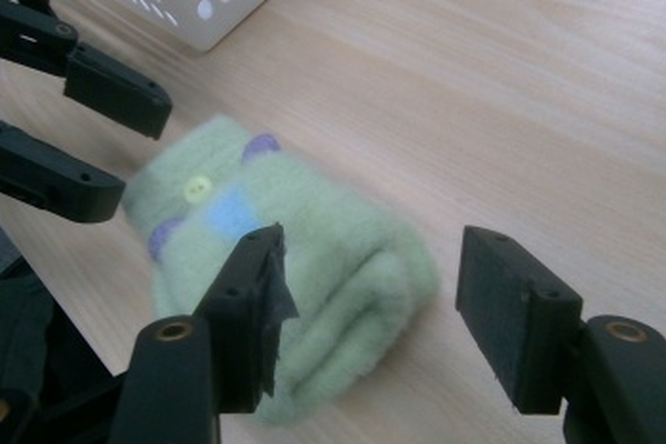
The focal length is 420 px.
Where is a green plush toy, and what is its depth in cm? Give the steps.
Position in the image: (252, 193)
Edges: (164, 155), (376, 363)
Size in pixels = √((376 − 164)² + (363 − 155)²) = 297 px
True size ≈ 11.3 cm
Depth = focal length × true size ÷ size in pixels = 420 × 11.3 ÷ 297 = 16.0 cm
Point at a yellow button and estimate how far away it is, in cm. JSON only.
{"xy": [198, 185], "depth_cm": 15.9}
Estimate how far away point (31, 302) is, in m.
0.279
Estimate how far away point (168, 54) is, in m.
0.250
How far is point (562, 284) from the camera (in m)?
0.073
